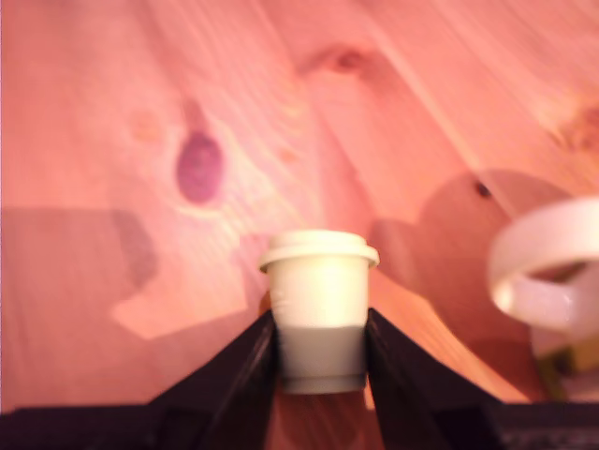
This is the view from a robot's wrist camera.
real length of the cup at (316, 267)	4 cm.
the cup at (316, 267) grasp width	3 cm.
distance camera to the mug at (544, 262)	10 cm.
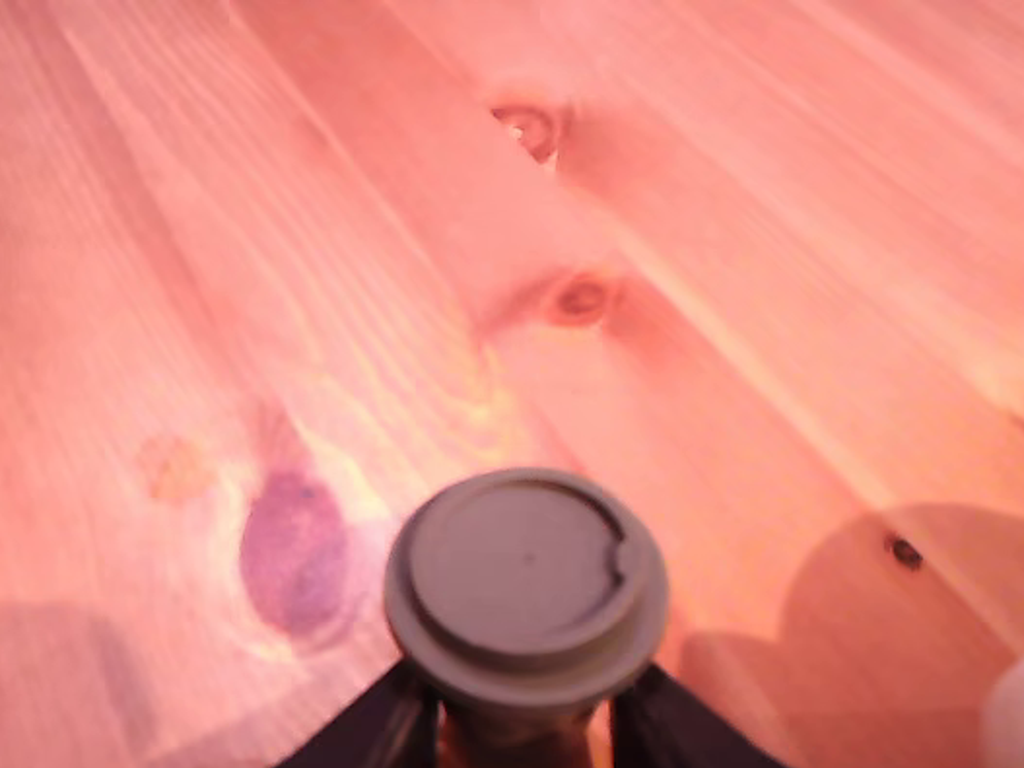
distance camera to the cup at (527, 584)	10 cm.
